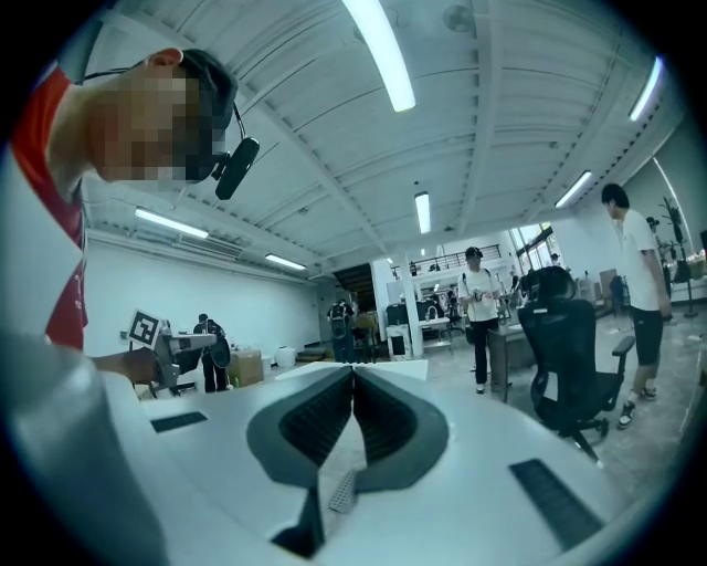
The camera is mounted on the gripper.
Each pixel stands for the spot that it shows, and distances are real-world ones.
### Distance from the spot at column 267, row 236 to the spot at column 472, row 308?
355 centimeters

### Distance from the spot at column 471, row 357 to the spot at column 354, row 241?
366 centimeters

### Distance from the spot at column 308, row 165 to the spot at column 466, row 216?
298 centimeters

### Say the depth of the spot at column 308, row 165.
155 centimeters

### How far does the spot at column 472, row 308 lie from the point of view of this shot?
178 centimeters

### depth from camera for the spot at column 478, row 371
164 centimeters

